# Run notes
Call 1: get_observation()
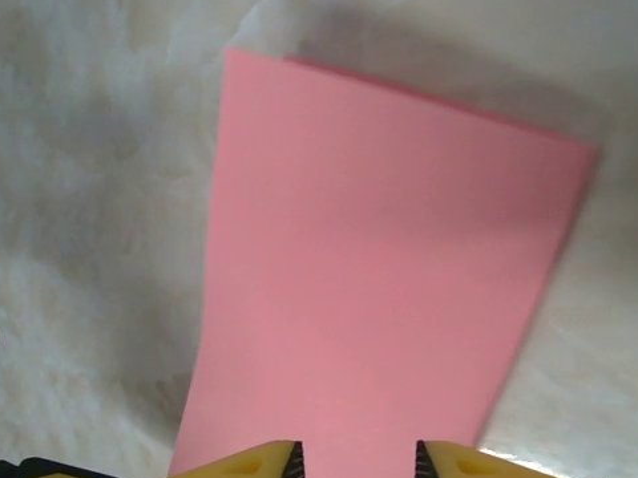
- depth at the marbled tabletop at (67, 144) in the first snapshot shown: 28.6 centimetres
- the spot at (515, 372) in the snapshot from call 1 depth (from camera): 13.4 centimetres
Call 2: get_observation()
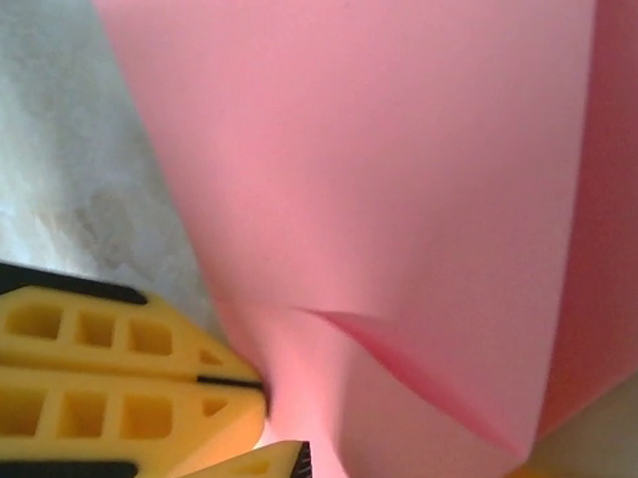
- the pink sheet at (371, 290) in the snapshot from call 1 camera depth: 15.4 centimetres
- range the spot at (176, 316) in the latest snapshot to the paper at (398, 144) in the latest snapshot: 8.0 centimetres
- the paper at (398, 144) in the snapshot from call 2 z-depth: 7.5 centimetres
